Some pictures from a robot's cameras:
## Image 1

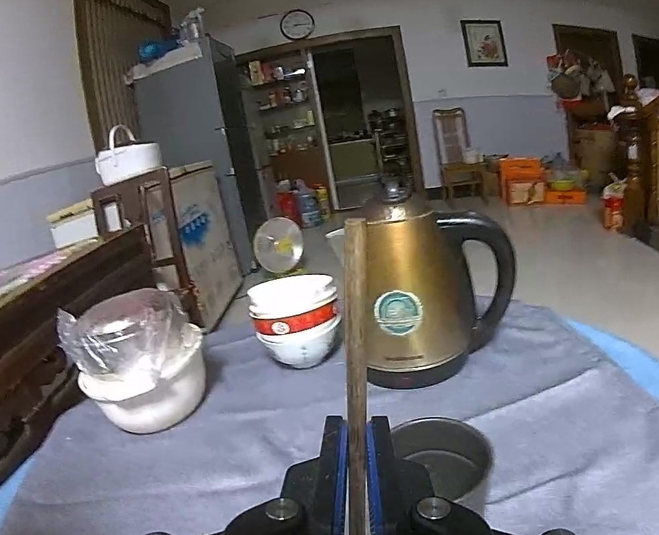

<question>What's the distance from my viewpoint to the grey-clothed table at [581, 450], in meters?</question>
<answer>0.31 m</answer>
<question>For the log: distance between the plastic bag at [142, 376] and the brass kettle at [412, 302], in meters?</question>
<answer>0.32 m</answer>
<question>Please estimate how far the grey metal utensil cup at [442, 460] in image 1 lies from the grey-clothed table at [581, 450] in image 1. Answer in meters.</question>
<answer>0.17 m</answer>
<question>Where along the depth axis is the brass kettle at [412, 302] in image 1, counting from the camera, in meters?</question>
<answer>0.44 m</answer>
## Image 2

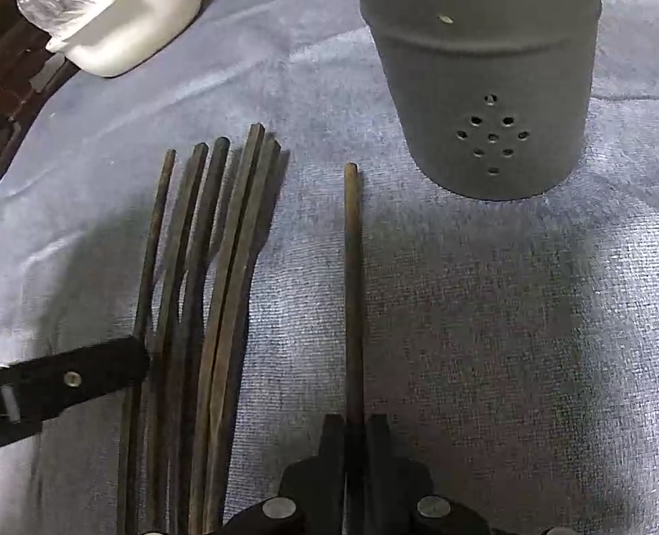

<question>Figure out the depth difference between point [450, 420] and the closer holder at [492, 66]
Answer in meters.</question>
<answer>0.02 m</answer>
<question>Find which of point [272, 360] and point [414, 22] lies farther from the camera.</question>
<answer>point [272, 360]</answer>
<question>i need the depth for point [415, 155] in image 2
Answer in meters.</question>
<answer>0.16 m</answer>
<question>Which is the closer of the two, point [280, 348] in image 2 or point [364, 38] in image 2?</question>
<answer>point [280, 348] in image 2</answer>
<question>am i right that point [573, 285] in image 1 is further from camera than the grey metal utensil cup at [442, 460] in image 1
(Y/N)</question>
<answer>Y</answer>
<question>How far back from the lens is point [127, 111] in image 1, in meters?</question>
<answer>2.64 m</answer>
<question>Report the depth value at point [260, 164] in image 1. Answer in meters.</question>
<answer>3.66 m</answer>
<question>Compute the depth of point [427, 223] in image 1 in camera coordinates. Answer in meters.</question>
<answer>0.45 m</answer>
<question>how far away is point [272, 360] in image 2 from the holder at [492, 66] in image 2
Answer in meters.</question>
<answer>0.12 m</answer>
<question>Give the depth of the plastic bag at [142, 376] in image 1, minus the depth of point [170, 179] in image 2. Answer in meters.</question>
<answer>0.21 m</answer>
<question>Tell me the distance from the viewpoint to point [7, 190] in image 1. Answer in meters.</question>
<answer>1.47 m</answer>
